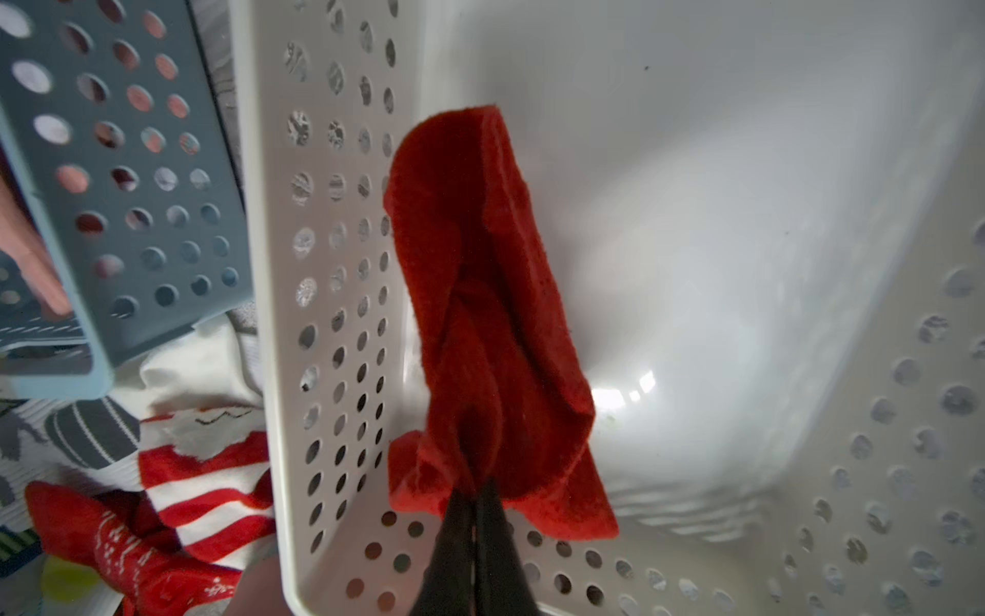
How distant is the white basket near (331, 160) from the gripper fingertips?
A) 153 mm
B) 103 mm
B
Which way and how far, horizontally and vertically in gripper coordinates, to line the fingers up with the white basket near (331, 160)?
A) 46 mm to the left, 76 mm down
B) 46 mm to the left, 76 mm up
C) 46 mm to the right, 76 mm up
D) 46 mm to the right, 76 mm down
B
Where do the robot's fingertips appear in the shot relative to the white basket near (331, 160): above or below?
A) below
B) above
A
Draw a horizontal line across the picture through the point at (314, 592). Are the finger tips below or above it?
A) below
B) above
B
